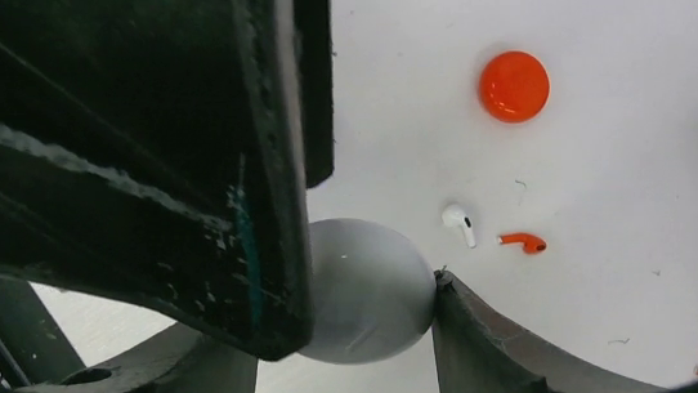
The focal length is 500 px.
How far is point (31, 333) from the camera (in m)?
0.307
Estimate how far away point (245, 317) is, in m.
0.085
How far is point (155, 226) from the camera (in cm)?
7.0
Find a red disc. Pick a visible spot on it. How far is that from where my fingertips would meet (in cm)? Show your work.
Where the fingertips would meet: at (349, 280), depth ≈ 14.9 cm
Red disc: at (514, 85), depth ≈ 34.1 cm
Forward = object depth - fingertip depth = 34.1 - 14.9 = 19.2 cm
Right of the fingertips ≈ 11.0 cm
Down from the fingertips ≈ -11.1 cm
Total distance = √(forward² + right² + down²) = √(19.2² + 11.0² + (-11.1)²) = 24.8 cm
